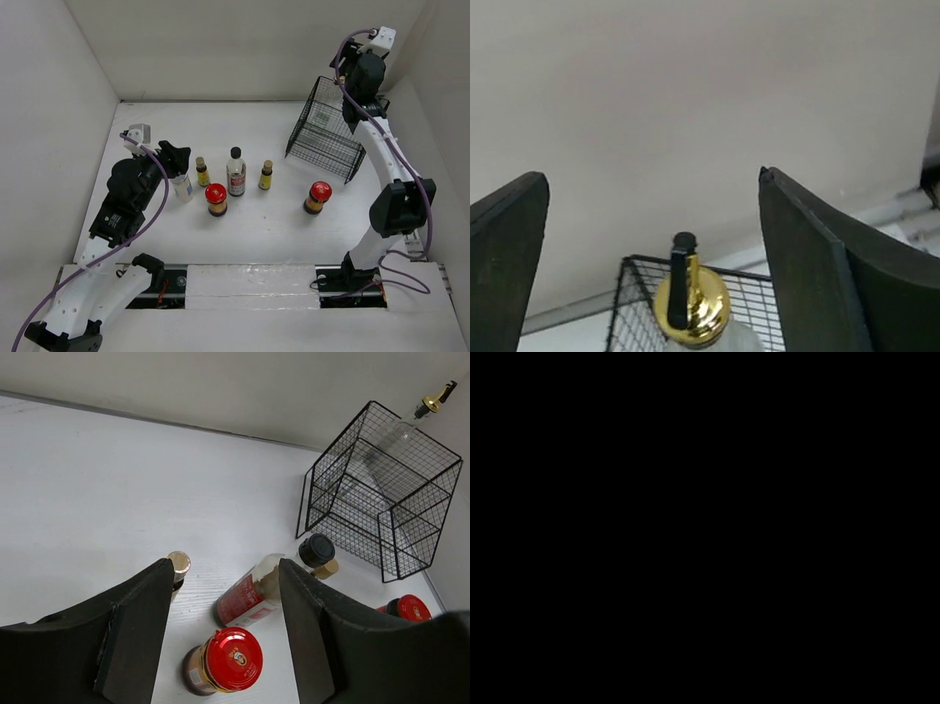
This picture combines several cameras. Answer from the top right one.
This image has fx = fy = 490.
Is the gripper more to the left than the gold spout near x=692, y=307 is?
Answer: Yes
